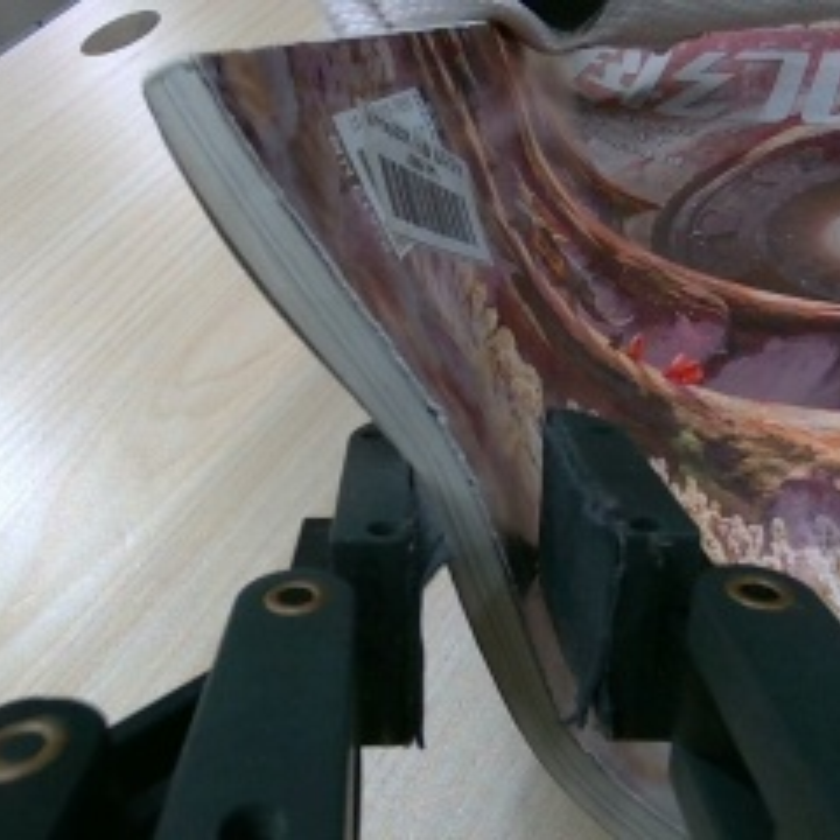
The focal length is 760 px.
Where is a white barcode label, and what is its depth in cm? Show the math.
Pixel: (411, 173)
Endpoints: (377, 103), (451, 250)
Span in pixels = √((451 − 377)² + (250 − 103)²) = 165 px
True span ≈ 2.8 cm
Distance from the camera = focal length × true span ÷ span in pixels = 760 × 2.8 ÷ 165 = 12.9 cm
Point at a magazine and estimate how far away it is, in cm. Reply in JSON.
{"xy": [778, 243], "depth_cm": 19.5}
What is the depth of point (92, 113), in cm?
37.2
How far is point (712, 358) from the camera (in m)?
0.177
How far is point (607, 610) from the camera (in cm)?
7.7
